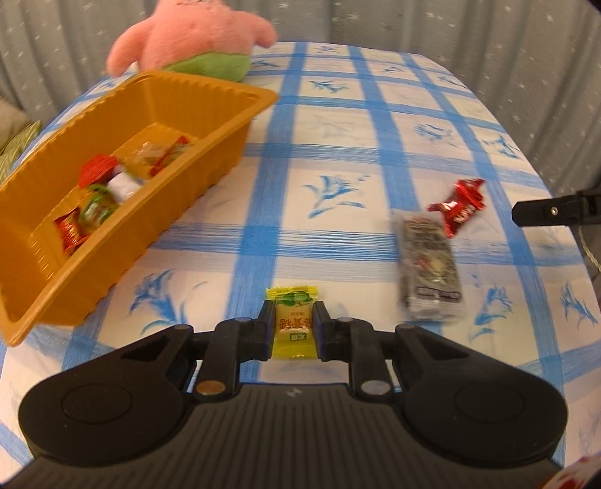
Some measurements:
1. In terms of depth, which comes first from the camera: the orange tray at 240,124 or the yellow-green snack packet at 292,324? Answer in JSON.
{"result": "yellow-green snack packet"}
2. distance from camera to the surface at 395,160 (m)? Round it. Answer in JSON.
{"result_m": 0.26}
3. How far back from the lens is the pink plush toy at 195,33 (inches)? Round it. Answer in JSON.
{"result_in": 10}
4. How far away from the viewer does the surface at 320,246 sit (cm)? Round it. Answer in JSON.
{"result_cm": 21}
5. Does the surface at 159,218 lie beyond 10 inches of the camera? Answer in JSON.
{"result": false}
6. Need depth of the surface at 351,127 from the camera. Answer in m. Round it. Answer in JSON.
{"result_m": 0.29}
